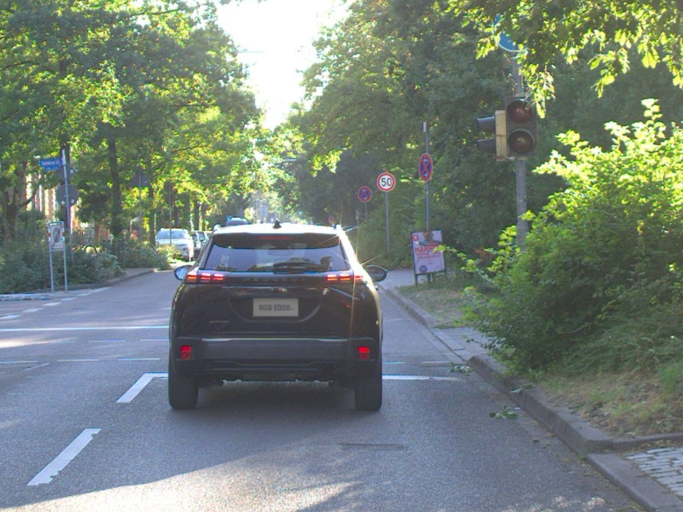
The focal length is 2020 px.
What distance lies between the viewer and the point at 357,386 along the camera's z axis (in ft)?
53.4

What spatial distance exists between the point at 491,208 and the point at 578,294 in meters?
19.9

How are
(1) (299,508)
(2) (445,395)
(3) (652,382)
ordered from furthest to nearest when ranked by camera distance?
(2) (445,395), (3) (652,382), (1) (299,508)

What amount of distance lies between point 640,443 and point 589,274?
18.3 feet

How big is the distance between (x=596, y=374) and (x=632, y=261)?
3.54ft

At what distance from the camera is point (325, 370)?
1565 cm

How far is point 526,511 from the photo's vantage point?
11.2 meters

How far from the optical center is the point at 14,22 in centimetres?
5823

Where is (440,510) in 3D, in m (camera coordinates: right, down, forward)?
(0.56, 1.42, 11.32)

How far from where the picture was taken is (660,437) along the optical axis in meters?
13.6

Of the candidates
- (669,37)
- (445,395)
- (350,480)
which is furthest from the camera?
(445,395)

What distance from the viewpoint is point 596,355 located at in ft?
59.9

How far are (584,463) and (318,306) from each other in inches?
115

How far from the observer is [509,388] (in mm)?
19033

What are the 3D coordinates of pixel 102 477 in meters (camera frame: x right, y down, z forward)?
(-1.49, 1.38, 12.60)

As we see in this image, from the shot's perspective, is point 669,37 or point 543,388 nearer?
point 669,37

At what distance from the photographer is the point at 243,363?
616 inches

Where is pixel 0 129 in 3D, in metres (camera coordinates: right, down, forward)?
(-8.99, -3.33, 53.15)

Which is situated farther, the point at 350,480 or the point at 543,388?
the point at 543,388

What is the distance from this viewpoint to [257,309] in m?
15.6

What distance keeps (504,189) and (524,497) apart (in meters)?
25.5

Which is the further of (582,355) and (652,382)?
(582,355)

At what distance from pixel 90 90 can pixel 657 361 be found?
4042 centimetres
